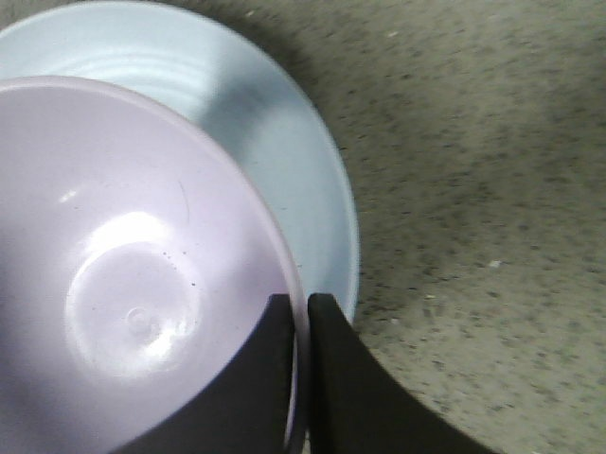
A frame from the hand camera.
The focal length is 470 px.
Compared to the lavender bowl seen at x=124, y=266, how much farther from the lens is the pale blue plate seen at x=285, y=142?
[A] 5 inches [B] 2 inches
[B] 2 inches
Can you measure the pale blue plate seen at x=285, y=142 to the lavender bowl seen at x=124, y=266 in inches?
4 inches
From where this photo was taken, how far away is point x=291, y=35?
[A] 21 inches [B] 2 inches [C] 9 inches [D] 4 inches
[C] 9 inches
